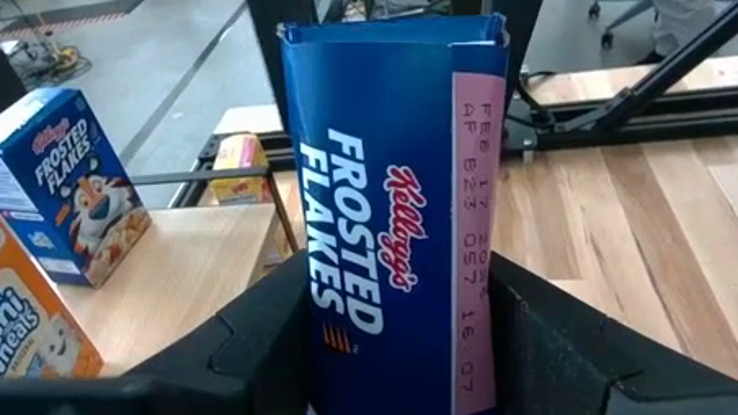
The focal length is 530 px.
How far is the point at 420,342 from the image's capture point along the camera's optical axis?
0.09 m

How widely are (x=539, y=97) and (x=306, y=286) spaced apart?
0.70 m

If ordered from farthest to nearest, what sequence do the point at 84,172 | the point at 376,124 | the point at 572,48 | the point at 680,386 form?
the point at 572,48
the point at 84,172
the point at 376,124
the point at 680,386

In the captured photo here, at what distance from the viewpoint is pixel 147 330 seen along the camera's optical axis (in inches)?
13.02

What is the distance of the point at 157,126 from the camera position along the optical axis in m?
2.73

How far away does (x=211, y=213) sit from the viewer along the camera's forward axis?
1.358 ft

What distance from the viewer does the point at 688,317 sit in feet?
1.45

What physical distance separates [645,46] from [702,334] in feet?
8.10

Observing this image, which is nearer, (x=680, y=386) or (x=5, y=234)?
(x=680, y=386)

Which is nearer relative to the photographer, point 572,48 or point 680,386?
point 680,386

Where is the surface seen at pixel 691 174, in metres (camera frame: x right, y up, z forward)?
(0.342, 0.036, 0.567)

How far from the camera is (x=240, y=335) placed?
0.07 metres

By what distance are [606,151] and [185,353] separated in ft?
2.10

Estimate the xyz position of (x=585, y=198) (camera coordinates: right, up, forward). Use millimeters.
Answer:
(229, 10, 568)

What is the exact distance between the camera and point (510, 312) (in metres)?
0.08

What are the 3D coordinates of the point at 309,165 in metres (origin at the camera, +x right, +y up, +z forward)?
(-0.009, 0.007, 0.083)

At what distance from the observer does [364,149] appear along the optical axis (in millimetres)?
80

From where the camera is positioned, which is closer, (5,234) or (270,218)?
(5,234)

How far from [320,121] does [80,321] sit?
0.34 m

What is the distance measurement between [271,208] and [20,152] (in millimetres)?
170

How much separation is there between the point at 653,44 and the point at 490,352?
283.7 centimetres

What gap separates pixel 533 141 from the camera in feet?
2.04

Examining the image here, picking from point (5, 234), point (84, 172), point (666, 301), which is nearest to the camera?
point (5, 234)
